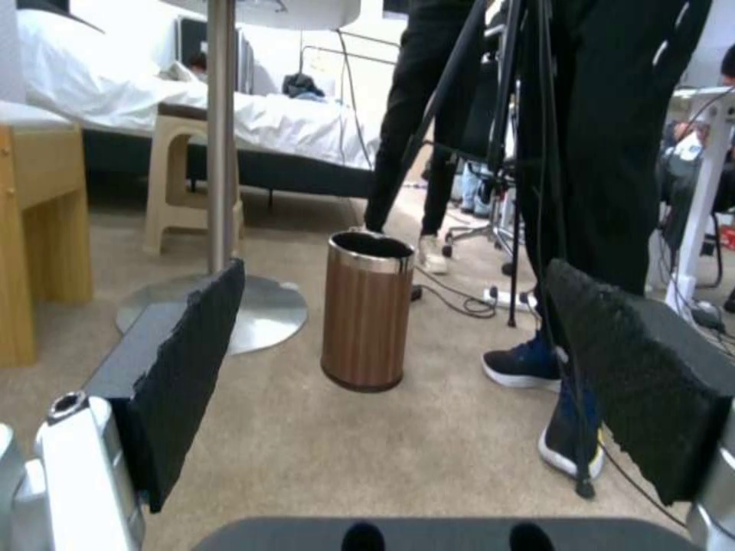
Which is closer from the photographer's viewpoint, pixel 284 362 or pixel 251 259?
pixel 284 362

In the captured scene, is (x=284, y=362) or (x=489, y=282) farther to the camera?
(x=489, y=282)

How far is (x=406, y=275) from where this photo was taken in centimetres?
94.7

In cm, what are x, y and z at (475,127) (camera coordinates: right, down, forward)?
(59.2, -60.7, 206.1)

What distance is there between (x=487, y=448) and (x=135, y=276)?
4.268 feet

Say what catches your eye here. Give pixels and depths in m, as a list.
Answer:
- brown wood-grain bin (368,321): 0.923 m

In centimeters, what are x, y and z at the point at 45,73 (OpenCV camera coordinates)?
(-170.2, -79.1, 195.5)

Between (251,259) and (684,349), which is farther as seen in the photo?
(251,259)

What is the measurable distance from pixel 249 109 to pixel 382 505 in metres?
1.971

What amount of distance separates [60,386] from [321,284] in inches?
34.93

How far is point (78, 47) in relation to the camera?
1.993 meters

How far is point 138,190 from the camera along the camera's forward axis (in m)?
2.610

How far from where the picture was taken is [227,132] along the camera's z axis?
45.34 inches

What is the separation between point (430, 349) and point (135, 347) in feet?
3.782

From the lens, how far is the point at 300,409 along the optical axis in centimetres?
86.7

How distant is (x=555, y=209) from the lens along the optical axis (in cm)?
79.5

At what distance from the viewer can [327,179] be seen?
2367 mm

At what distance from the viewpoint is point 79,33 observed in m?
2.032
